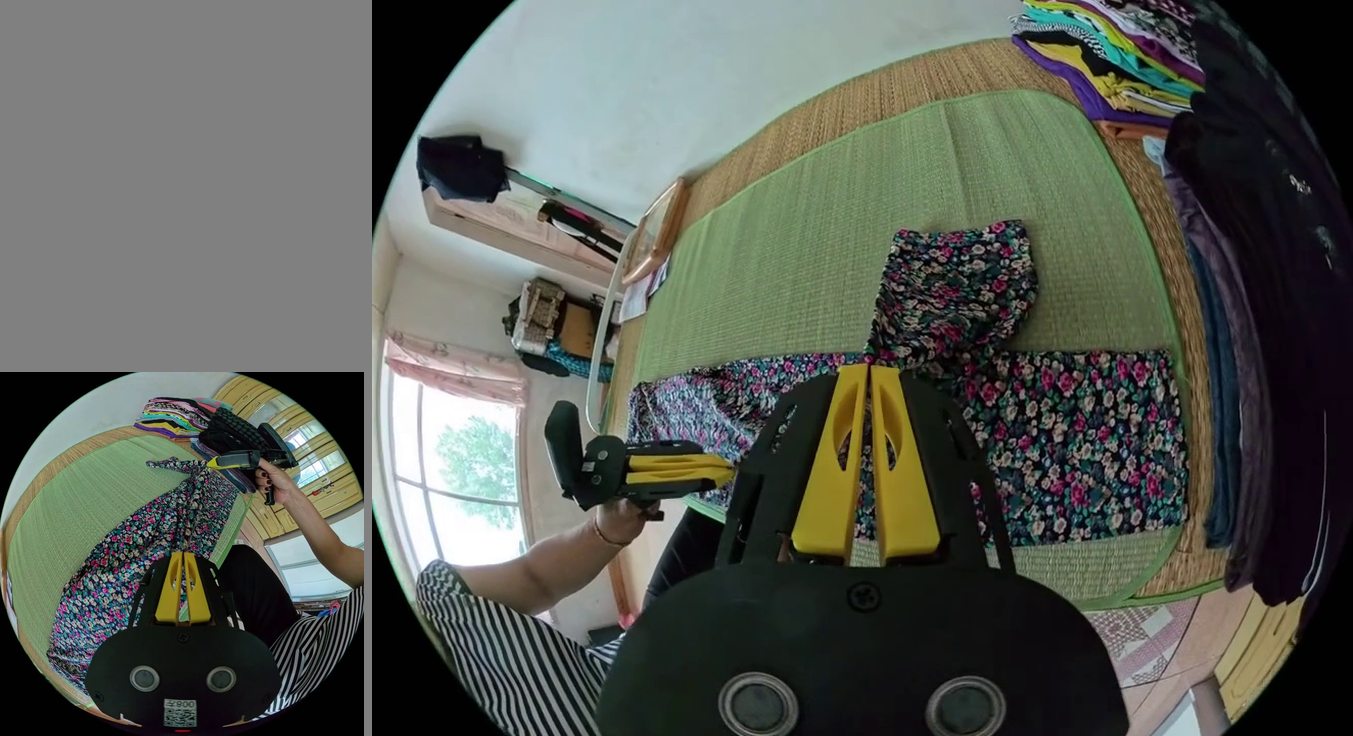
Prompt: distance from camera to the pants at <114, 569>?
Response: 9.6 inches

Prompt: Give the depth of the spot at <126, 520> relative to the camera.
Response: 11.2 inches

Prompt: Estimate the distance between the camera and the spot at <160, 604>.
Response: 2.7 inches

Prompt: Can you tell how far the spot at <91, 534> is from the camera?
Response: 9.8 inches

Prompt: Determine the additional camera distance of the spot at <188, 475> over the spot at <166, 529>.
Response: 3.1 inches

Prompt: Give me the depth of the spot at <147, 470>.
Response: 13.2 inches

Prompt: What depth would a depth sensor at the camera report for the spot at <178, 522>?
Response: 13.0 inches

